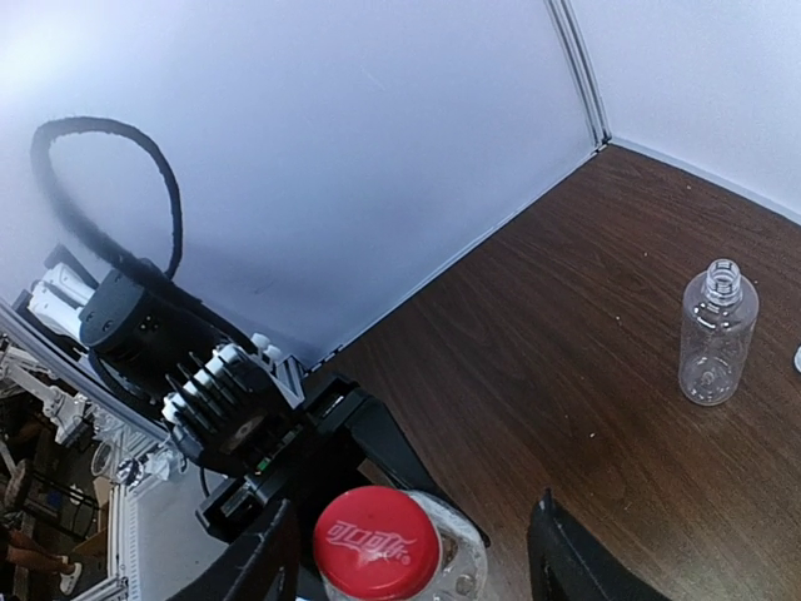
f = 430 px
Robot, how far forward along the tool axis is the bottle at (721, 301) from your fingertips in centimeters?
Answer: 18.0
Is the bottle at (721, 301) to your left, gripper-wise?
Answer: no
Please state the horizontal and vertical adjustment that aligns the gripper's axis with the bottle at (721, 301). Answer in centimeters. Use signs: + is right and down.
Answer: (24.0, 2.1)
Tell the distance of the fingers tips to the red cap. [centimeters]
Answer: 1.1
